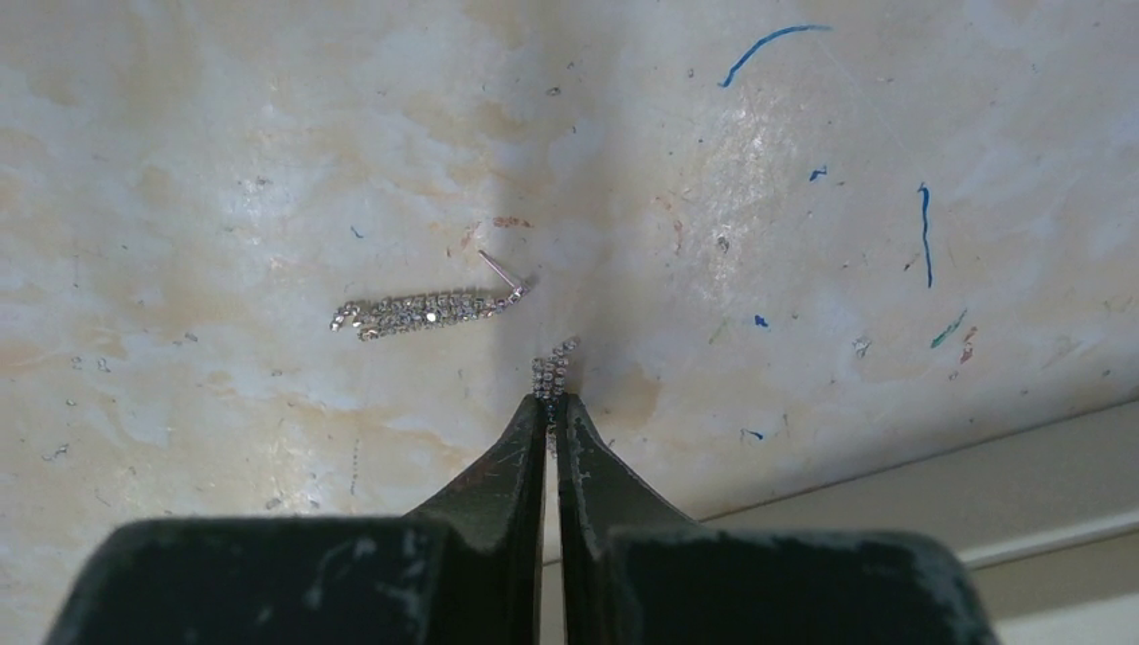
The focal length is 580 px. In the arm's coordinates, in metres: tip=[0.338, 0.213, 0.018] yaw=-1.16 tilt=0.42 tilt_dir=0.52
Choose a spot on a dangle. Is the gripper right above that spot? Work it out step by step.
Dangle: pixel (429, 313)
Where the gripper would land: (554, 402)
Gap right in the image ≈ -0.030 m
Gap up in the image ≈ 0.025 m
Image right, in the arm's axes = (cos(yaw), sin(yaw)) = (cos(-1.16), sin(-1.16)) = (0.399, -0.917)
Image up, in the arm's axes = (-sin(yaw), cos(yaw)) = (0.917, 0.399)
Move = gap right × image right + gap up × image up = -0.030 × (0.399, -0.917) + 0.025 × (0.917, 0.399) = (0.011, 0.037) m
Goal = tip + move = (0.338, 0.213) + (0.011, 0.037) = (0.349, 0.250) m
Distance to move = √(0.011² + 0.037²) = 0.039 m
Lined up (within 0.02 m)? 0.039 ≥ 0.02, so no
